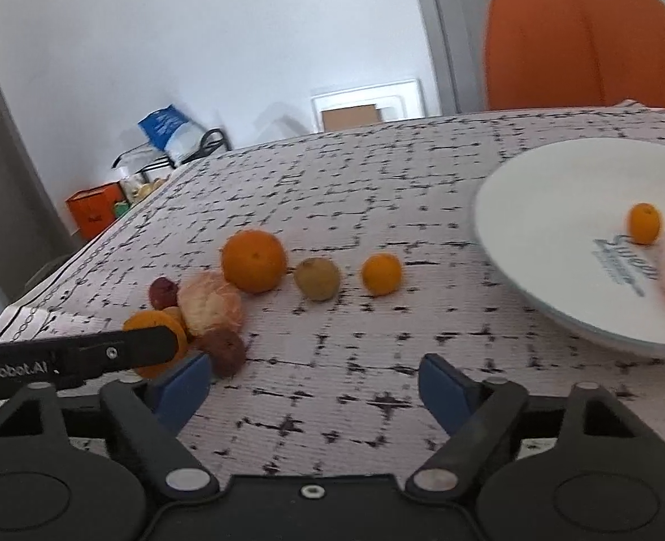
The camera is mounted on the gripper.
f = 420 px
Point x=608, y=46 sits 565mm from the camera.
From where the picture was taken, the orange chair @ x=595, y=49 is about 580mm away.
The z-distance from the camera to the tiny orange fruit @ x=644, y=223 is 201mm.
Seen from the camera, of point x=347, y=414 and point x=5, y=39 the further one is point x=5, y=39.
Between point x=344, y=282 and point x=538, y=112, the lens is nearest to point x=344, y=282.
